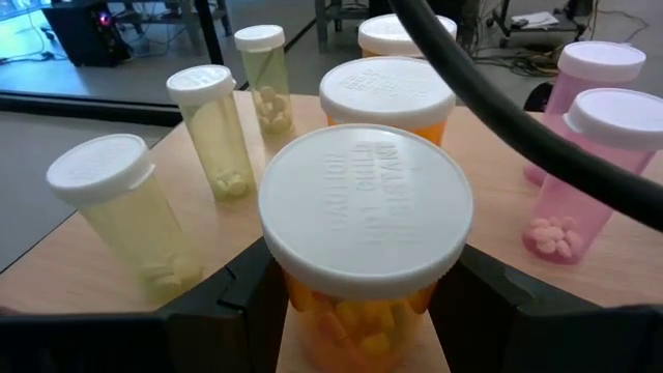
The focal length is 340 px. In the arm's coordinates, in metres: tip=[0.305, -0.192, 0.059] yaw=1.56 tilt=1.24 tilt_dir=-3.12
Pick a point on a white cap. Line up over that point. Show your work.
White cap: at (365, 211)
Going straight down, the gripper lands at: (362, 242)
Error right in the picture ~ 0.000 m
Error up in the picture ~ -0.025 m (as if seen from straight overhead; perspective puts the point's pixel above the landing spot)
Picture right, in the arm's axes = (cos(yaw), sin(yaw)) = (cos(1.56), sin(1.56)) = (0.011, 1.000)
Picture up, in the arm's axes = (-sin(yaw), cos(yaw)) = (-1.000, 0.011)
Move = error right * picture right + error up * picture up = 0.000 * (0.011, 1.000) + (-0.025) * (-1.000, 0.011) = (0.025, 0.000) m
Goal = tip + move = (0.305, -0.192) + (0.025, 0.000) = (0.330, -0.192) m
Length of the move = sqrt(0.025**2 + 0.000**2) = 0.025 m
Already lined up (within 0.02 m)? 0.025 >= 0.02, so no
